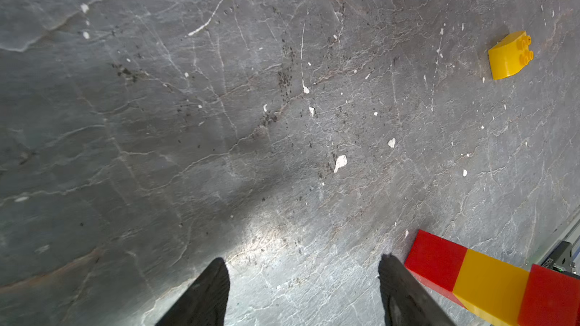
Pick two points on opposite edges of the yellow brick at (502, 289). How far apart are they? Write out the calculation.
Physical size ≈ 3.6 cm
Opposite edges: (491, 323), (512, 265)
Size in pixels = √((512 − 491)² + (323 − 265)²) = 62 px
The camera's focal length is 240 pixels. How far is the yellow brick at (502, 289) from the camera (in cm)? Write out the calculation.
Depth = focal length × physical size / size in pixels = 240 × 3.6 / 62 = 13.9 cm
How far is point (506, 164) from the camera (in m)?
0.29
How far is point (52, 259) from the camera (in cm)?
9.0
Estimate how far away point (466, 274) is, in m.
0.16
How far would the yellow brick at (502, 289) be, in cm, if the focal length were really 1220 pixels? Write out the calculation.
Depth = focal length × physical size / size in pixels = 1220 × 3.6 / 62 = 70.8 cm
